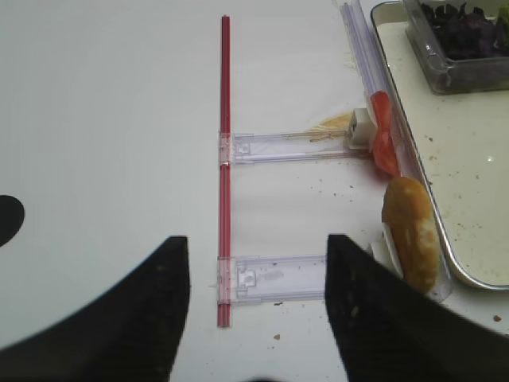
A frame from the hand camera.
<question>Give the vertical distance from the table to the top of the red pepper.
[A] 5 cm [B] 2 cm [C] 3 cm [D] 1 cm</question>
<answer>A</answer>
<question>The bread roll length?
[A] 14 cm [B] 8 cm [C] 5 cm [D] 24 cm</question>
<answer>B</answer>
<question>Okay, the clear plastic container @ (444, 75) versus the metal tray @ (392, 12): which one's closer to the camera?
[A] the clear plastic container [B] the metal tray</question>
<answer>A</answer>
